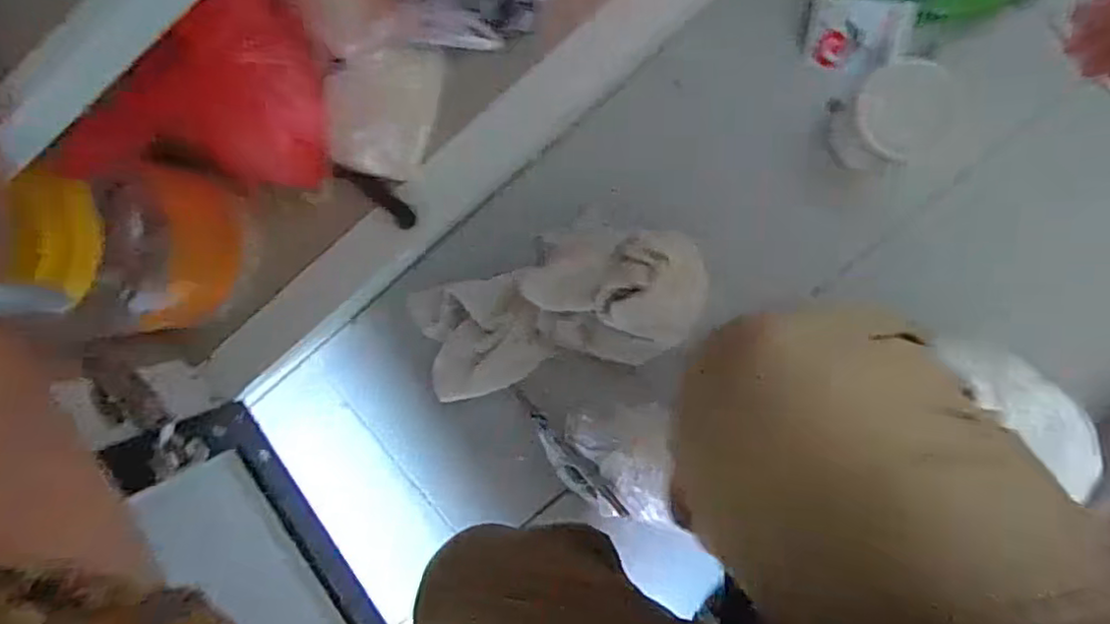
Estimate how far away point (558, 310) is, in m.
0.63
